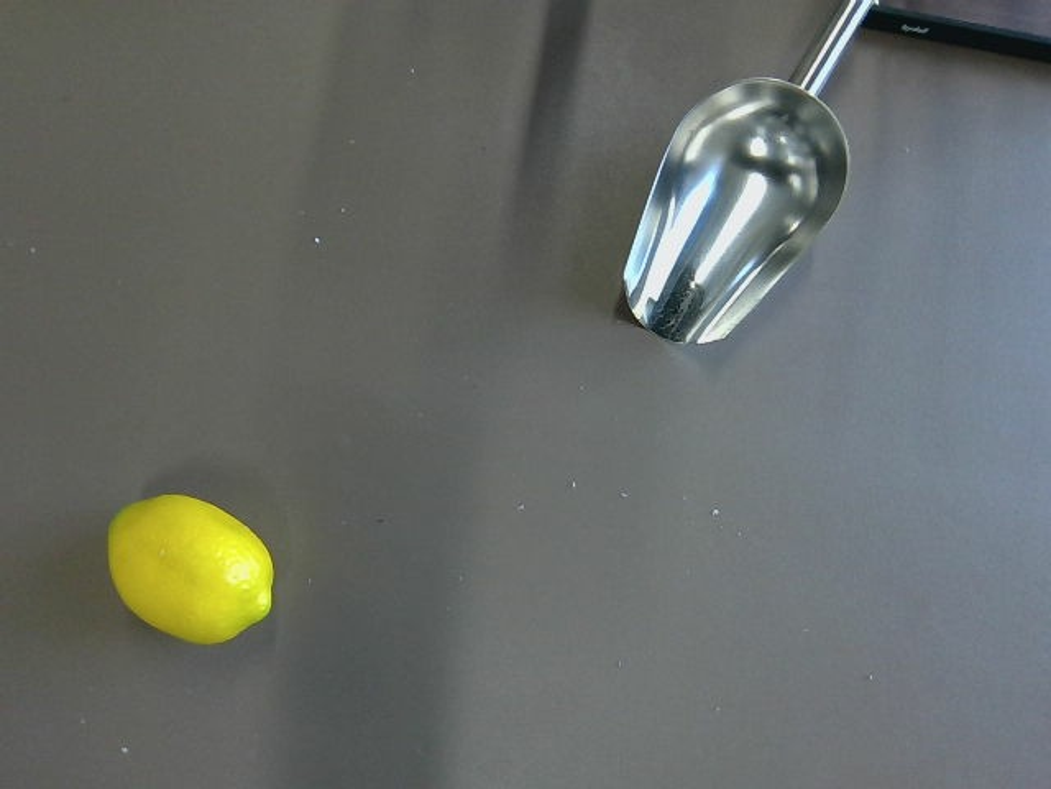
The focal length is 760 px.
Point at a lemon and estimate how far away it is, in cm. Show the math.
Position in the image: (191, 567)
Edges: (110, 569), (271, 569)
Apparent span = 271 − 110 = 161 px
Actual span ≈ 7.6 cm
Distance from the camera = focal length × actual span / apparent span = 760 × 7.6 / 161 = 35.9 cm
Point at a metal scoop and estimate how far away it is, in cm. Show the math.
Position in the image: (749, 181)
Edges: (639, 317), (835, 67)
Apparent span = √((835 − 639)² + (317 − 67)²) = 318 px
Actual span ≈ 17.4 cm
Distance from the camera = focal length × actual span / apparent span = 760 × 17.4 / 318 = 41.6 cm
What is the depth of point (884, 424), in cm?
41.7
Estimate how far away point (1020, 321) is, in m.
0.421
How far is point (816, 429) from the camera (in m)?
0.417
